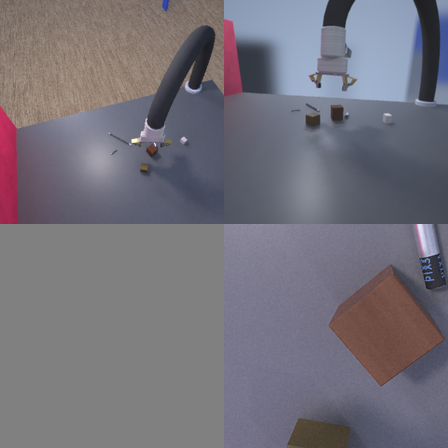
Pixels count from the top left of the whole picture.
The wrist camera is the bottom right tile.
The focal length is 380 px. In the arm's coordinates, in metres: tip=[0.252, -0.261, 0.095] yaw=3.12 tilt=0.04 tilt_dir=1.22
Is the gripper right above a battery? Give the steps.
Battery: at (429, 255)
Where the gripper would land: (359, 340)
Offset right in the picture: about 0.035 m
Offset up in the picture: about 0.047 m
Picture right, in the arm's axes = (cos(yaw), sin(yaw)) = (cos(3.12), sin(3.12)) = (-1.000, 0.022)
Picture up, in the arm's axes = (-sin(yaw), cos(yaw)) = (-0.022, -1.000)
Move = offset right * picture right + offset up * picture up = 0.035 * (-1.000, 0.022) + 0.047 * (-0.022, -1.000) = (-0.036, -0.046) m
Target = tip + move = (0.252, -0.261) + (-0.036, -0.046) = (0.216, -0.307) m
Distance to move = sqrt((-0.036)^2 + (-0.046)^2) = 0.058 m
Lined up (within 0.02 m)? 0.058 >= 0.02, so no
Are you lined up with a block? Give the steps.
Block: at (386, 326)
Where the gripper would land: (359, 340)
Offset right in the picture: about 0.014 m
Offset up in the picture: about 0.020 m
Picture right, in the arm's axes = (cos(yaw), sin(yaw)) = (cos(3.12), sin(3.12)) = (-1.000, 0.022)
Picture up, in the arm's axes = (-sin(yaw), cos(yaw)) = (-0.022, -1.000)
Move = offset right * picture right + offset up * picture up = 0.014 * (-1.000, 0.022) + 0.020 * (-0.022, -1.000) = (-0.014, -0.020) m
Target = tip + move = (0.252, -0.261) + (-0.014, -0.020) = (0.238, -0.281) m
Distance to move = sqrt((-0.014)^2 + (-0.020)^2) = 0.024 m
Lined up (within 0.02 m)? 0.024 >= 0.02, so no
